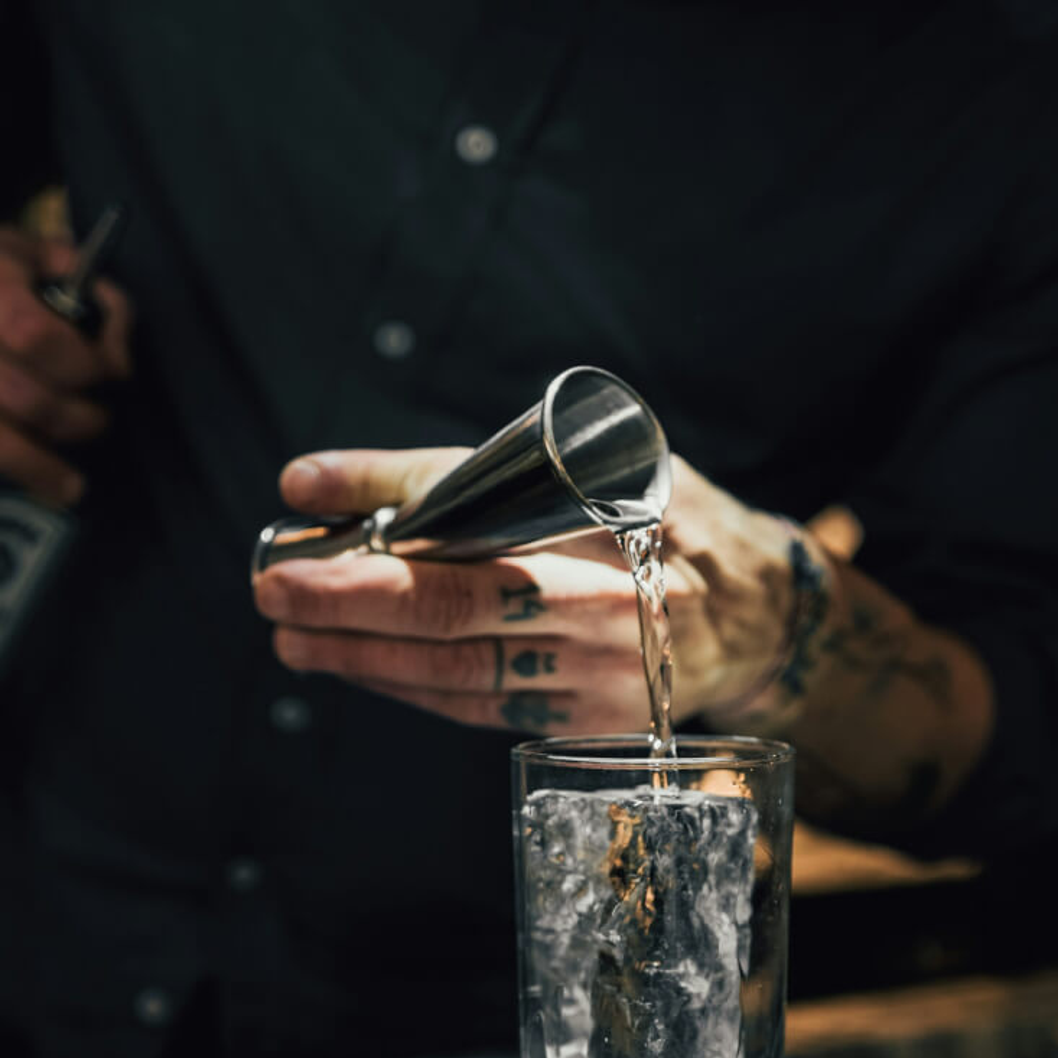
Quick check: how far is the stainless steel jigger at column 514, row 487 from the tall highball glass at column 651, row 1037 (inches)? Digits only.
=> 5.4
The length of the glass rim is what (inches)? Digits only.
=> 2.7
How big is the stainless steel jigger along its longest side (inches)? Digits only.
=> 4.3
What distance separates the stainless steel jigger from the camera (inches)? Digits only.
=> 22.7
